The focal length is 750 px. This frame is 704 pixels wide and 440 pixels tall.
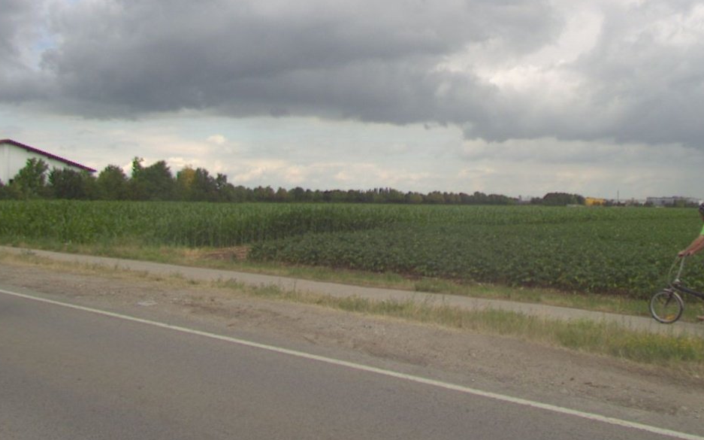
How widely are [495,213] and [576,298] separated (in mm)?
30527

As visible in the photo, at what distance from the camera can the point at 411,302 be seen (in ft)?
42.5

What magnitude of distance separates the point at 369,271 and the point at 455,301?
4371 millimetres

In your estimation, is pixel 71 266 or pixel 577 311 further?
pixel 71 266

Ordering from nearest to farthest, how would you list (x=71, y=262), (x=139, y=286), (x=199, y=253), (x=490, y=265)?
1. (x=139, y=286)
2. (x=490, y=265)
3. (x=71, y=262)
4. (x=199, y=253)

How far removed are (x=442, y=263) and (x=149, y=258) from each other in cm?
1014

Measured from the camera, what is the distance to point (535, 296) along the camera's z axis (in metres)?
13.5

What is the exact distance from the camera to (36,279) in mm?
14673

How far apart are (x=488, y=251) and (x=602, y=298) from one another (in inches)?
146

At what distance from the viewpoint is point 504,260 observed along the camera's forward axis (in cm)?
1596

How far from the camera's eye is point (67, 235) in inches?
1081

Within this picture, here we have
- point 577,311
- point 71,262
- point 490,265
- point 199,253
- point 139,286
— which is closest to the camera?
point 577,311

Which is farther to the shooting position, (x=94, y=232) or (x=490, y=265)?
(x=94, y=232)

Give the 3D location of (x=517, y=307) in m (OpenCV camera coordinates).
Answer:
(2.78, 1.42, 12.55)

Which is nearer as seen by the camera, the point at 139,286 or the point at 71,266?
the point at 139,286

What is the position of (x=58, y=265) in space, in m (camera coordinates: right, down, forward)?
(-6.59, 0.96, 17.26)

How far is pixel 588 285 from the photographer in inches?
542

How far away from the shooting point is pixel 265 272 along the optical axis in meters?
18.5

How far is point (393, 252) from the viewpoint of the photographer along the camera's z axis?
17166 mm

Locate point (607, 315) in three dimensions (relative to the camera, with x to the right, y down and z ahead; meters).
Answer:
(4.03, 1.46, 11.71)

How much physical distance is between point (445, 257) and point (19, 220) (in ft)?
67.1

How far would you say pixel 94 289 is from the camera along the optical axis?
509 inches

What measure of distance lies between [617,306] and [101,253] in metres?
16.7
